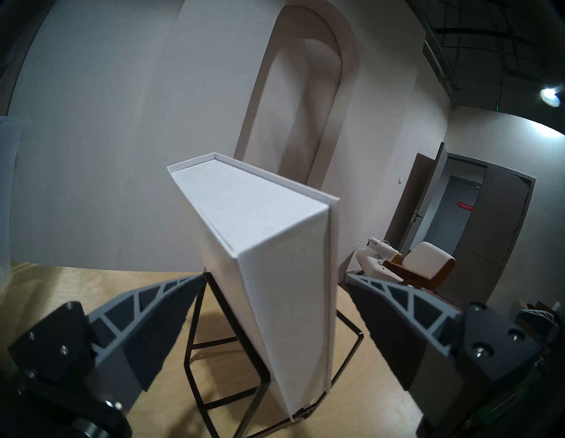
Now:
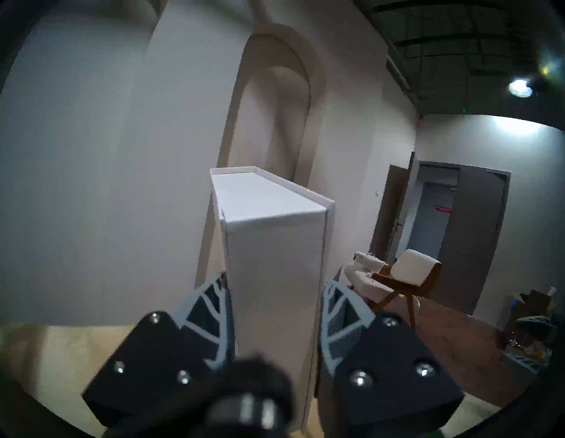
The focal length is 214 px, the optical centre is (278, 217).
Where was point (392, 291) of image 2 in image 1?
[402, 280]
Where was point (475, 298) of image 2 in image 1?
[483, 301]
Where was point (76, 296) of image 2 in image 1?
[94, 251]
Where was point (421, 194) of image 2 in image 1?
[445, 188]
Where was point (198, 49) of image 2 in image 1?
[230, 16]
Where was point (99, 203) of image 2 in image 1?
[123, 163]
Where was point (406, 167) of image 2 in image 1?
[433, 157]
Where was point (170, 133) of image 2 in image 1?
[196, 98]
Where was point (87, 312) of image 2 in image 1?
[103, 267]
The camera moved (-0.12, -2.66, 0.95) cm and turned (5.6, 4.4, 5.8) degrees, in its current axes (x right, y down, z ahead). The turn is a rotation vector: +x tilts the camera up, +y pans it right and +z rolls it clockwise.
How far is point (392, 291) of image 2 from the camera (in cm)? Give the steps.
Same point in image 1: (402, 280)
Lens distortion: too large to triangulate
Depth ≈ 188.9 cm
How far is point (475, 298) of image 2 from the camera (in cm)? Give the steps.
Same point in image 1: (483, 301)
Lens distortion: too large to triangulate
Depth ≈ 257.3 cm
